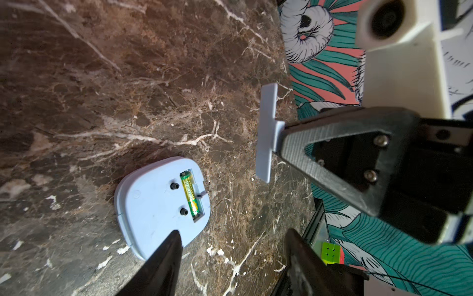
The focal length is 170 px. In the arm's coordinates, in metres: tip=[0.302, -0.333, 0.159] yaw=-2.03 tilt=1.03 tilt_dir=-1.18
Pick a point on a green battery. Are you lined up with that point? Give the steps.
Green battery: at (186, 176)
Spot straight below the gripper: (155, 216)
Offset right in the image: about 0.033 m
Offset up in the image: about 0.037 m
Image right, in the arm's axes = (cos(yaw), sin(yaw)) = (cos(-2.03), sin(-2.03)) = (-0.443, -0.896)
Image up, in the arm's axes = (-sin(yaw), cos(yaw)) = (0.896, -0.443)
Move = offset right * image right + offset up * image up = 0.033 * (-0.443, -0.896) + 0.037 * (0.896, -0.443) = (0.019, -0.046) m
Target = tip + move = (0.302, -0.333) + (0.019, -0.046) = (0.321, -0.379) m
Length of the move = sqrt(0.019^2 + (-0.046)^2) = 0.050 m
Lined up (within 0.02 m)? 0.050 >= 0.02, so no
